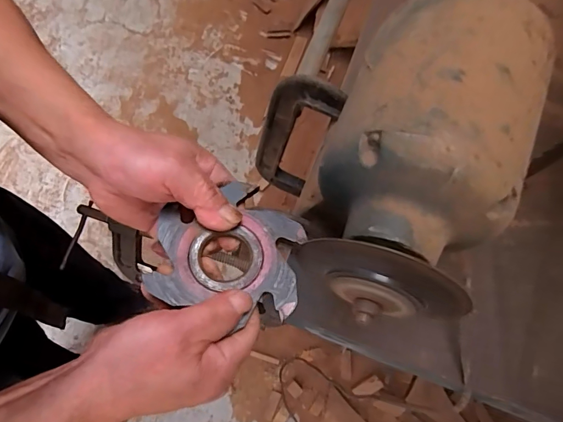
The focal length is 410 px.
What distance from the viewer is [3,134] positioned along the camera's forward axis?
4.343 ft

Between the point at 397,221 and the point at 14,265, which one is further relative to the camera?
the point at 14,265

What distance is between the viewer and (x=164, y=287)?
274 millimetres

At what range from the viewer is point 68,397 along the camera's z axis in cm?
21.2

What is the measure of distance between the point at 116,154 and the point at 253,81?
1381 mm

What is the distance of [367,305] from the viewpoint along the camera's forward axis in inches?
11.21

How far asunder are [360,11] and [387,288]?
1.477 metres

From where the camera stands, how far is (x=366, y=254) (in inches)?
10.22

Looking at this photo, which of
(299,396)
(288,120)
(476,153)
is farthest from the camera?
(299,396)

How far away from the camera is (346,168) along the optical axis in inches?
11.97

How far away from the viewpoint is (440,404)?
48.82 inches

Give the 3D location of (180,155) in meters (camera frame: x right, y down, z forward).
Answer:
(-0.070, -0.037, 0.279)

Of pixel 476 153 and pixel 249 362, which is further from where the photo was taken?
pixel 249 362

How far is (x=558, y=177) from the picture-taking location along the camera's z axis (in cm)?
53.9

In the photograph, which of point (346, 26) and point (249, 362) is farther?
point (346, 26)

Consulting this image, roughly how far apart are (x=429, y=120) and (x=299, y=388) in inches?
41.84

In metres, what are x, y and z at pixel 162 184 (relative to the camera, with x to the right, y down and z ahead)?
(-0.080, -0.017, 0.273)

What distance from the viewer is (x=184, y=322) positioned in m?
0.239

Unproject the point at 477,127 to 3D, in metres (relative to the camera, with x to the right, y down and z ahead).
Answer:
(0.117, -0.049, 0.276)

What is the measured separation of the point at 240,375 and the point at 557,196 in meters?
0.944

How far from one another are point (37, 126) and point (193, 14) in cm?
153.3

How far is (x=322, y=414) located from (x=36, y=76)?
1.151 m

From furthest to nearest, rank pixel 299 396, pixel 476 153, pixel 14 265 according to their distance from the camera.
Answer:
pixel 299 396 > pixel 14 265 > pixel 476 153
